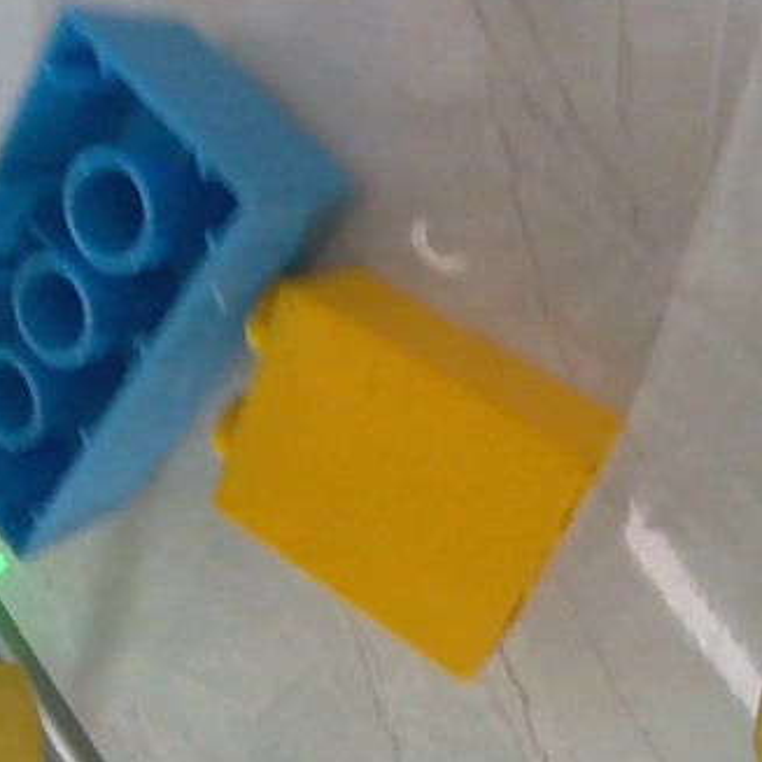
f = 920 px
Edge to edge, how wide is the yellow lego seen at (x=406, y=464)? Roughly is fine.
Looks like 4 cm.
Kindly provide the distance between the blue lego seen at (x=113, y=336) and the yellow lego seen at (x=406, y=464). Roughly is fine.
My estimate is 4 cm.
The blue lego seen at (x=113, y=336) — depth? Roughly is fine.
Its depth is about 11 cm.
